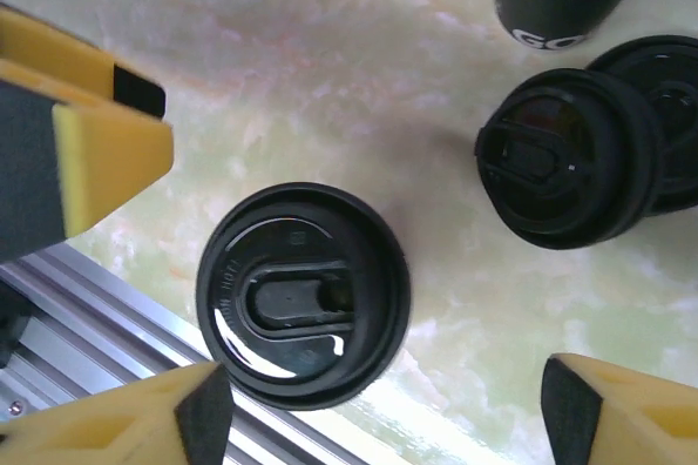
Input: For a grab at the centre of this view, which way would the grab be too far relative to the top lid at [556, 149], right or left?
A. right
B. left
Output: B. left
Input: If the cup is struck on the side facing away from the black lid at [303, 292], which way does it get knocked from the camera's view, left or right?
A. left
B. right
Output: A. left
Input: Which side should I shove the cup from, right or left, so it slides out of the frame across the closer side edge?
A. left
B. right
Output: A. left
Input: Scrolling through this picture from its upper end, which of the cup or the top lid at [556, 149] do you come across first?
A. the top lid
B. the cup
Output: B. the cup
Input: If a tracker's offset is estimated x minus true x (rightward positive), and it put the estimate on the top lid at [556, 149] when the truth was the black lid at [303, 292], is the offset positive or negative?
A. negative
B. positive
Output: B. positive
